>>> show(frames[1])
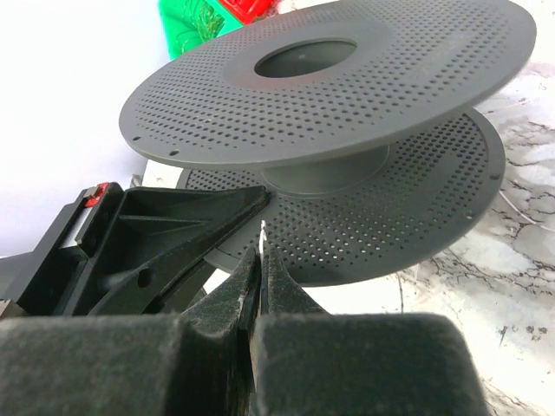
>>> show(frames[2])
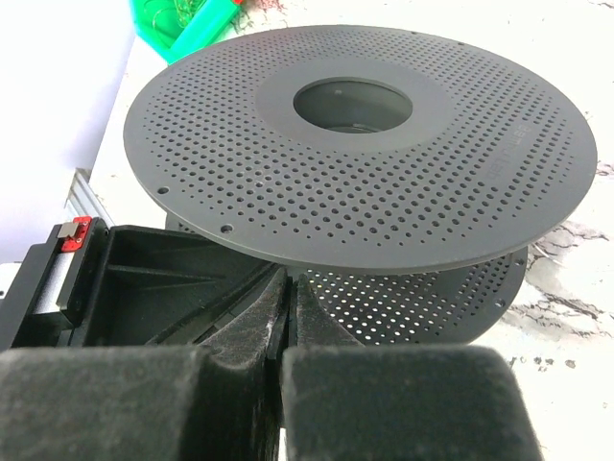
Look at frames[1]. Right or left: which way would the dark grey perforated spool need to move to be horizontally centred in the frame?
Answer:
left
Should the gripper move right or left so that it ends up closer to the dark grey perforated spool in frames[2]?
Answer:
right
